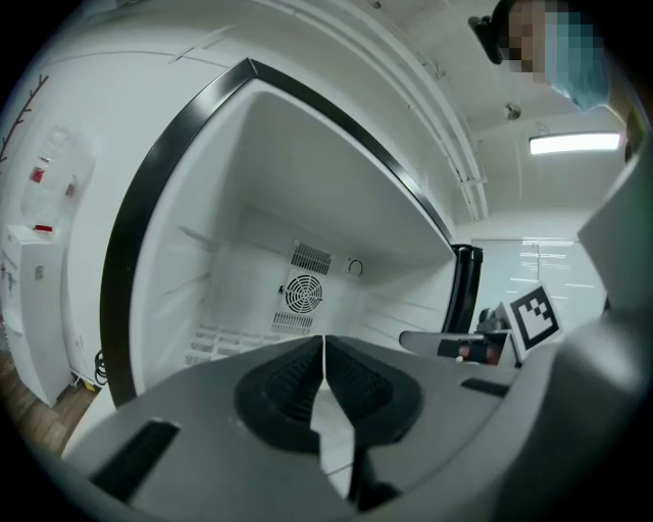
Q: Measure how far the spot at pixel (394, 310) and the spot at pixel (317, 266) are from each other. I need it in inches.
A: about 7.7 inches
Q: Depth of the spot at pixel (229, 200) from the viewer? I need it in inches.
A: about 6.0 inches
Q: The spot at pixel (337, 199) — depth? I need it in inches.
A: about 7.3 inches
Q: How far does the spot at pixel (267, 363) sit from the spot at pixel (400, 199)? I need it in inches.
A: about 7.1 inches
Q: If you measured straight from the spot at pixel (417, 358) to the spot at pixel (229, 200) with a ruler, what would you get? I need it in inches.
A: about 8.5 inches
